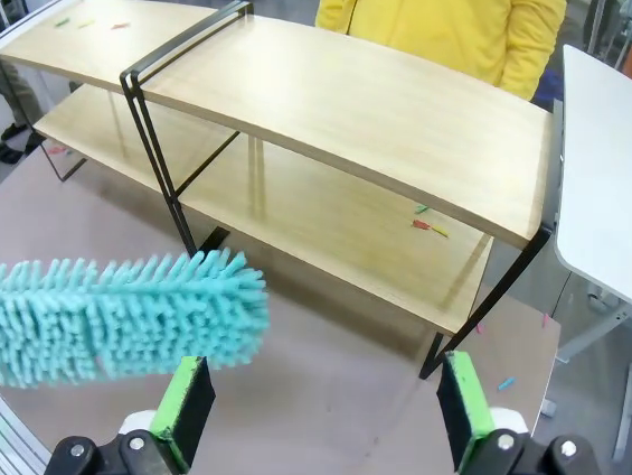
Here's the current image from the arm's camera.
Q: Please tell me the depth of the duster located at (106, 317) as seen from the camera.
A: 0.276 metres
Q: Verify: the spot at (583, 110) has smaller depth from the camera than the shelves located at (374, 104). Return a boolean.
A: false
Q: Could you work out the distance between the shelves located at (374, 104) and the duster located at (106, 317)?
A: 0.294 metres
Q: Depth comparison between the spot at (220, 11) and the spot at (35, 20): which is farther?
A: the spot at (35, 20)
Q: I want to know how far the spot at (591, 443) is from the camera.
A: 1.258 metres
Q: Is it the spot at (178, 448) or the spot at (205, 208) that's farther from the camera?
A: the spot at (205, 208)
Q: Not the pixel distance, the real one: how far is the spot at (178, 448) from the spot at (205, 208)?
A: 0.441 metres
